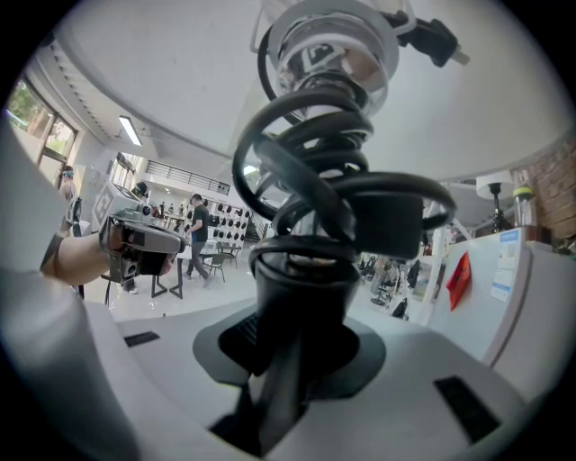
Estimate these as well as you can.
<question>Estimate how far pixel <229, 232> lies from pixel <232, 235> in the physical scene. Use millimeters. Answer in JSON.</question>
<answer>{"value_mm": 139}</answer>
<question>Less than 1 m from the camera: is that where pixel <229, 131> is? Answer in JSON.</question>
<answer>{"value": false}</answer>
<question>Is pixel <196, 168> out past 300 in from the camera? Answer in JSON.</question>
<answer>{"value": false}</answer>
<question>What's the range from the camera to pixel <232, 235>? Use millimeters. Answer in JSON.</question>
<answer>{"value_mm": 4428}</answer>
